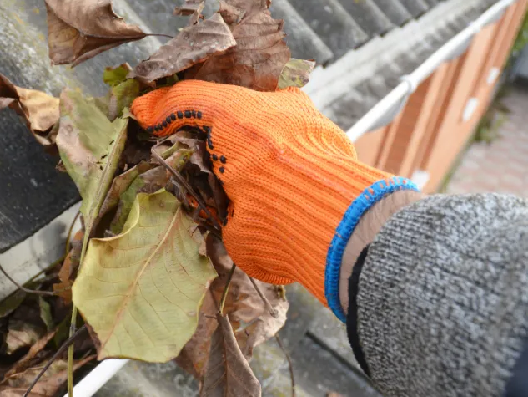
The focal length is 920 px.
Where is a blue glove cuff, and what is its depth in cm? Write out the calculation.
Location: (349, 229)
Opposite edges: (327, 302), (390, 177)
Apparent size = √((390 − 327)² + (302 − 177)²) = 140 px
Physical size ≈ 7.5 cm
Depth = focal length × physical size ÷ apparent size = 920 × 7.5 ÷ 140 = 49.3 cm
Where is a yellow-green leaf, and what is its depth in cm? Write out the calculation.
Location: (144, 282)
Opposite edges: (123, 356), (171, 195)
Apparent size = √((171 − 123)² + (356 − 195)²) = 168 px
Physical size ≈ 8.8 cm
Depth = focal length × physical size ÷ apparent size = 920 × 8.8 ÷ 168 = 48.2 cm
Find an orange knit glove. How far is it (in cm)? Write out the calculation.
Location: (277, 178)
Opposite edges: (187, 80), (342, 318)
Apparent size = √((342 − 187)² + (318 − 80)²) = 284 px
Physical size ≈ 16.7 cm
Depth = focal length × physical size ÷ apparent size = 920 × 16.7 ÷ 284 = 54.1 cm
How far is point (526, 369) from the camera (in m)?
0.383
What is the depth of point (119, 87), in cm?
59.2
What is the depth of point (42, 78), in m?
0.634
